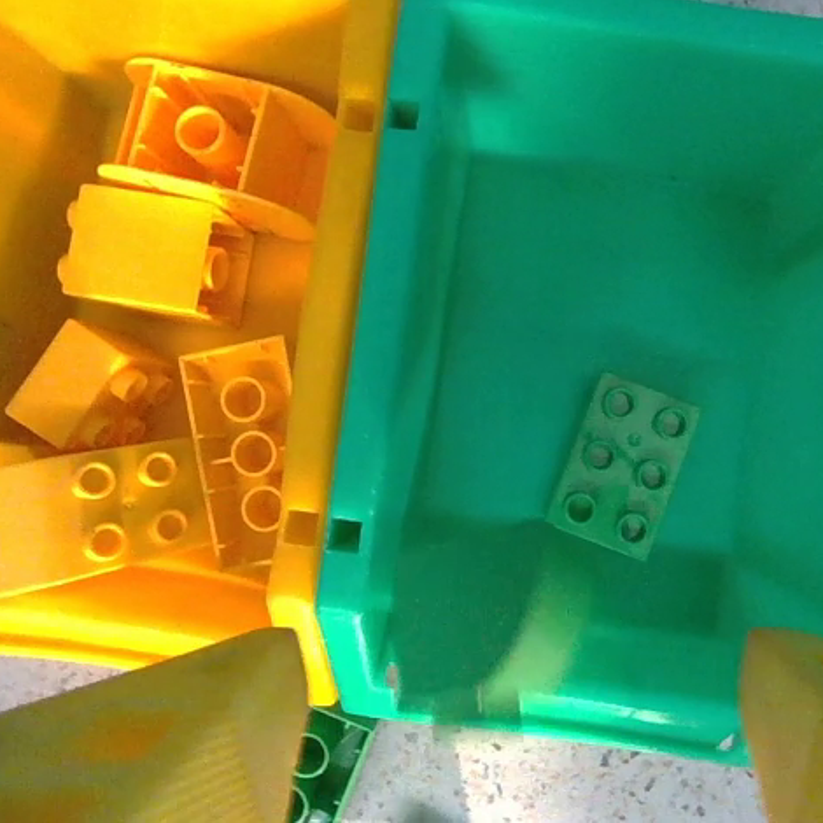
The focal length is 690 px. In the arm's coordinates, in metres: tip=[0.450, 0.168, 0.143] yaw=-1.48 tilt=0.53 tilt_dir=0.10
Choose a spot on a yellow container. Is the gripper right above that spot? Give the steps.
Yellow container: at (41, 51)
Going straight down, the gripper lands at: (522, 548)
Error right in the picture ~ -0.130 m
Error up in the picture ~ 0.140 m
Picture right, in the arm's axes = (cos(yaw), sin(yaw)) = (cos(-1.48), sin(-1.48)) = (0.091, -0.996)
Picture up, in the arm's axes = (-sin(yaw), cos(yaw)) = (0.996, 0.091)
Move = error right * picture right + error up * picture up = -0.130 * (0.091, -0.996) + 0.140 * (0.996, 0.091) = (0.128, 0.142) m
Target = tip + move = (0.450, 0.168) + (0.128, 0.142) = (0.578, 0.310) m
Distance to move = sqrt(0.128**2 + 0.142**2) = 0.191 m
Lined up (within 0.02 m)? 0.191 >= 0.02, so no
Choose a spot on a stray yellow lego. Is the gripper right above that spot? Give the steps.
Stray yellow lego: at (168, 254)
Going straight down, the gripper lands at: (522, 548)
Error right in the picture ~ -0.097 m
Error up in the picture ~ 0.085 m
Picture right, in the arm's axes = (cos(yaw), sin(yaw)) = (cos(-1.48), sin(-1.48)) = (0.091, -0.996)
Picture up, in the arm's axes = (-sin(yaw), cos(yaw)) = (0.996, 0.091)
Move = error right * picture right + error up * picture up = -0.097 * (0.091, -0.996) + 0.085 * (0.996, 0.091) = (0.076, 0.104) m
Target = tip + move = (0.450, 0.168) + (0.076, 0.104) = (0.526, 0.272) m
Distance to move = sqrt(0.076**2 + 0.104**2) = 0.129 m
Lined up (within 0.02 m)? 0.129 >= 0.02, so no
